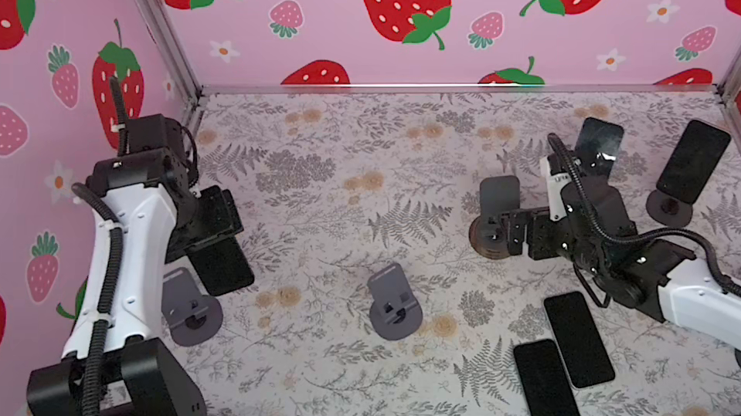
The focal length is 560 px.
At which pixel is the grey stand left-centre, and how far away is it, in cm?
(395, 314), 85.9 cm
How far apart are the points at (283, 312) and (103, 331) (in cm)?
50.3
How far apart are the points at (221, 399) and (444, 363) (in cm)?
33.5
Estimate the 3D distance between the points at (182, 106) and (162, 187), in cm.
76.7
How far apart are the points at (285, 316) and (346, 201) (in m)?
0.234
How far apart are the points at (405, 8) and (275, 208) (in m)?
0.459
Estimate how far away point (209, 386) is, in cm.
84.8
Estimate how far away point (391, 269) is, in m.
0.847
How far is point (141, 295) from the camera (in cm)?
46.5
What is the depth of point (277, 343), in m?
0.888
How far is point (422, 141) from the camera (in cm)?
114.7
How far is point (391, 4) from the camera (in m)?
1.109
